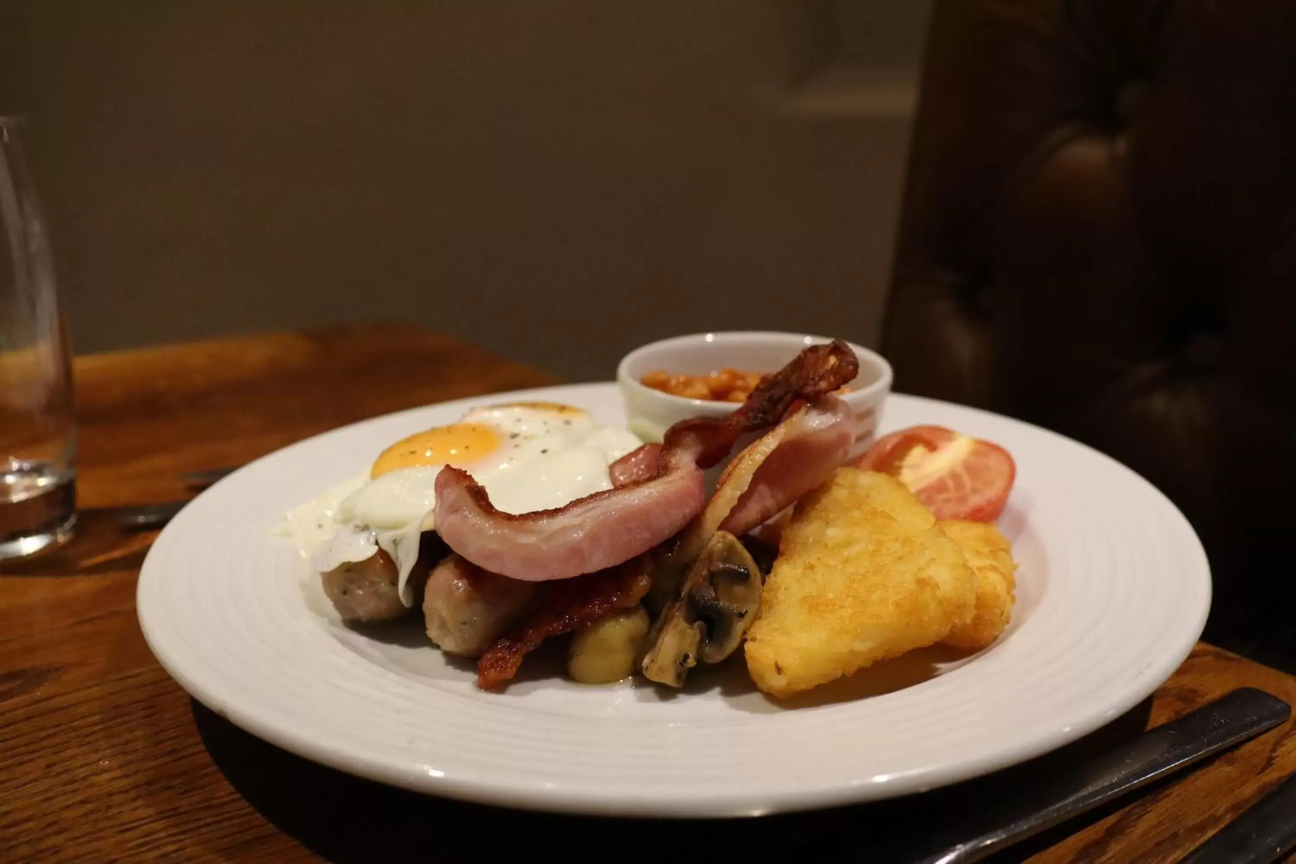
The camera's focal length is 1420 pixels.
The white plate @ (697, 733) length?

24.4 cm

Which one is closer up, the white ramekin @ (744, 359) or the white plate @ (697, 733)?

The white plate

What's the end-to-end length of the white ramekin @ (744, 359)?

9.3 cm

